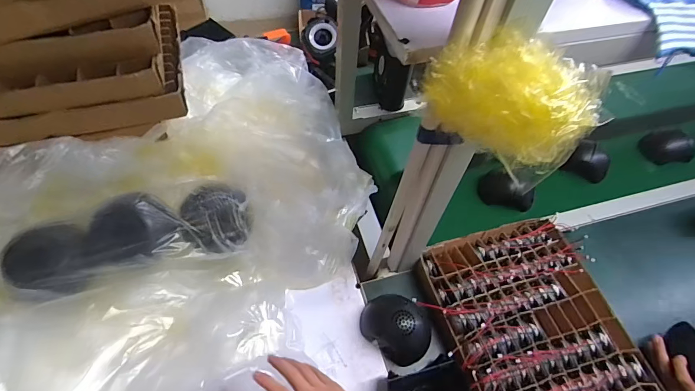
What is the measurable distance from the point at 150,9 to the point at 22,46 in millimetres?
183

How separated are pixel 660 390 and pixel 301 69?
0.937 meters

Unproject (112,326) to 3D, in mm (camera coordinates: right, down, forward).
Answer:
(-343, 191, 540)

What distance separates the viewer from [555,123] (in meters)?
0.291

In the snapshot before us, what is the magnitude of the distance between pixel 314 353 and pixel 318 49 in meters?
0.780

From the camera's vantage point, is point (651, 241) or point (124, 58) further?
point (651, 241)

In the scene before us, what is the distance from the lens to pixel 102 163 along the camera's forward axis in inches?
23.17

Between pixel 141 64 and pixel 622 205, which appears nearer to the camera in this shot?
pixel 141 64

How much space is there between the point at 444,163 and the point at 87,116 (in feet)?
1.863

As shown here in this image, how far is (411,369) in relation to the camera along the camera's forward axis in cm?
68.1

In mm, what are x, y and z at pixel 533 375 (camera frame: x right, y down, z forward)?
(319, 309, 634)

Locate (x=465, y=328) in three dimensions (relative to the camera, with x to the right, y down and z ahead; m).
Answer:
(0.215, 0.242, 0.676)

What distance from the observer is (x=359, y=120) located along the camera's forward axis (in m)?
1.021

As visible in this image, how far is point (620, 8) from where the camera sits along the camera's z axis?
441 millimetres

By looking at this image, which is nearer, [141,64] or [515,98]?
[515,98]

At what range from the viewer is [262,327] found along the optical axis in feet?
1.890

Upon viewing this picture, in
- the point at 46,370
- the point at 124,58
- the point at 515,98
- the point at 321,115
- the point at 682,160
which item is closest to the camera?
the point at 515,98

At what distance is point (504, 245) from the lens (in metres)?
0.765

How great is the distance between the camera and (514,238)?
0.778 meters

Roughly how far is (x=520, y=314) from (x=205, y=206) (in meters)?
0.609

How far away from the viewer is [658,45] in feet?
1.387

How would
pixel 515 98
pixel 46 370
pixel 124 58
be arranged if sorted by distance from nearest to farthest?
pixel 515 98 < pixel 46 370 < pixel 124 58

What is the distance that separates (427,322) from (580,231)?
45.8 centimetres
